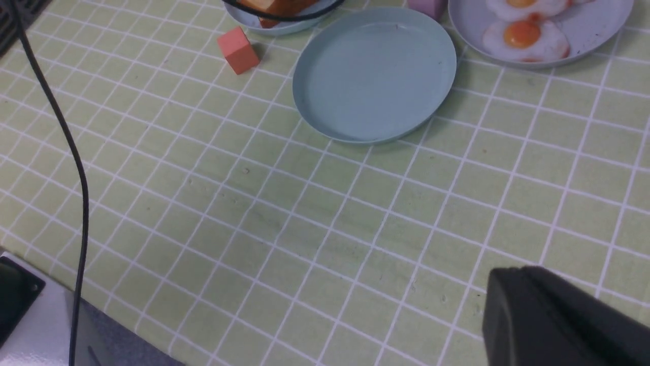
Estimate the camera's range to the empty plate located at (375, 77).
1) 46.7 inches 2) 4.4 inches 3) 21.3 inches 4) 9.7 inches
3
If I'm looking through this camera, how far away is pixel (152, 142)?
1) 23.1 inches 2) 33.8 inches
1
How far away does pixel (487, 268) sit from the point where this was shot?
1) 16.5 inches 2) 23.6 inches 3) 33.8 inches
1
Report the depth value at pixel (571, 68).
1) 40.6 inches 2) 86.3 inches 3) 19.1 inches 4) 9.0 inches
3
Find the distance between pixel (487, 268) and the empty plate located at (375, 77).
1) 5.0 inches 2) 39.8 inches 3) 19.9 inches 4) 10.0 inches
4
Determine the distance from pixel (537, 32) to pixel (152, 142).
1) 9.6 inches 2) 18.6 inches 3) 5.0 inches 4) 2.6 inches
2
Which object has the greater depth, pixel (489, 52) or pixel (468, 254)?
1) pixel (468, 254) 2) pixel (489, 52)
2
